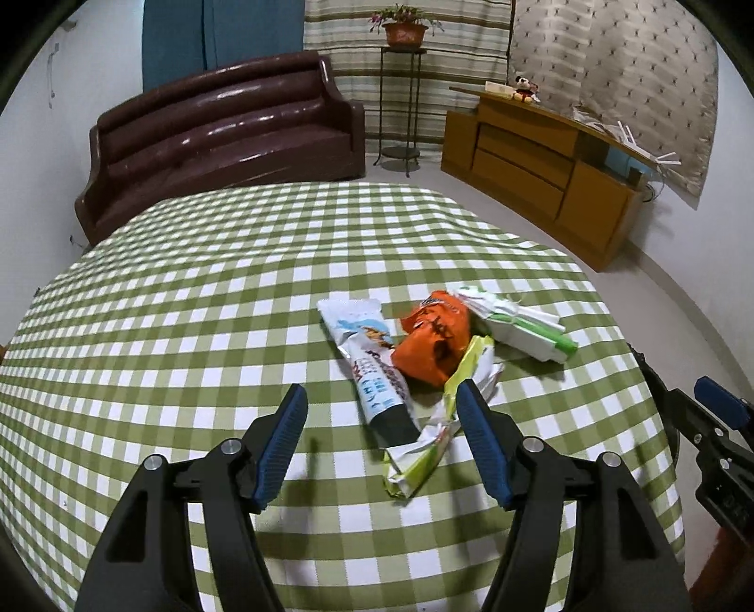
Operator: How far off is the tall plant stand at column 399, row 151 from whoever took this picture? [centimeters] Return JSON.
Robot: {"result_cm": 176.1}
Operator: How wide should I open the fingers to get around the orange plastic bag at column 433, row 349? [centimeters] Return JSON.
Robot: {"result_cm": 3.8}
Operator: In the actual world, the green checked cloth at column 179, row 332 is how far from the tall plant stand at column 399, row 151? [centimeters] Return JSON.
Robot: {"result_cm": 197.6}
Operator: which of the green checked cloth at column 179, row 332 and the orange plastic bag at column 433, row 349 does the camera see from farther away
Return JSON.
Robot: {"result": "green checked cloth"}
